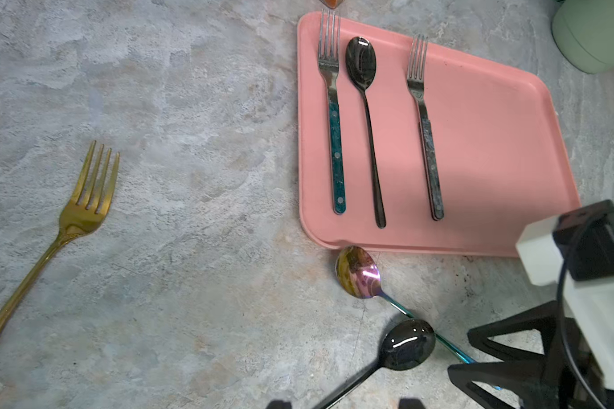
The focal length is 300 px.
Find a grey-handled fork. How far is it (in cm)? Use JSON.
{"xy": [419, 41], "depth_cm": 38.4}
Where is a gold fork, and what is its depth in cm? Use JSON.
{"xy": [87, 208], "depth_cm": 22.9}
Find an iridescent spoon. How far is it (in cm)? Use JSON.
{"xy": [357, 271], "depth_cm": 26.4}
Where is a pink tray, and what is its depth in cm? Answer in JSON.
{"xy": [506, 177], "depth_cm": 38.2}
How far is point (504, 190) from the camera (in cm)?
37.4
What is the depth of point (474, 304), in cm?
31.6
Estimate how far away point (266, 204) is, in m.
0.276
